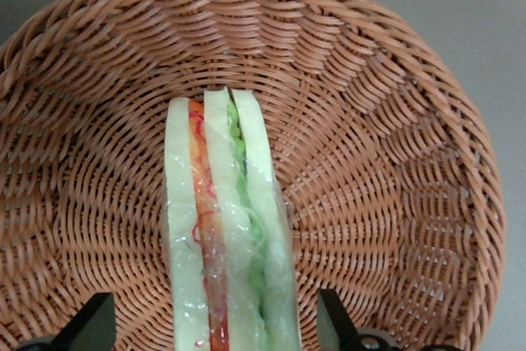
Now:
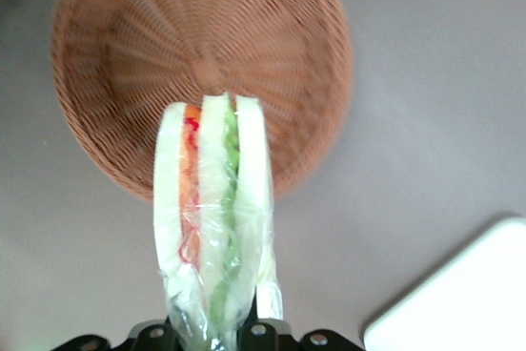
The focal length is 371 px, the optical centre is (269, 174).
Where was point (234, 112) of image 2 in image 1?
moved
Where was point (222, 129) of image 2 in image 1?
moved
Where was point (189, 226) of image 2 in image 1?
moved
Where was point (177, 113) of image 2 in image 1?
moved
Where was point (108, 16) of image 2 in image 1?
[58, 148]
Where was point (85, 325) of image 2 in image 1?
out of view
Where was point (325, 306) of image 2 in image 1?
out of view
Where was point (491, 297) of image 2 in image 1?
out of view
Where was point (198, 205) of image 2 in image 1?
moved
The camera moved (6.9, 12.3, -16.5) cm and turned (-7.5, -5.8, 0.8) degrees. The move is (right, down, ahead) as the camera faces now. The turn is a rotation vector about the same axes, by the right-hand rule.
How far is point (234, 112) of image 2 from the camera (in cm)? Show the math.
Match in image 1: it moved, so can't triangulate
Depth ≈ 17.0 cm
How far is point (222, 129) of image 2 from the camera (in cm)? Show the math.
Match in image 1: it moved, so can't triangulate
Depth ≈ 16.0 cm
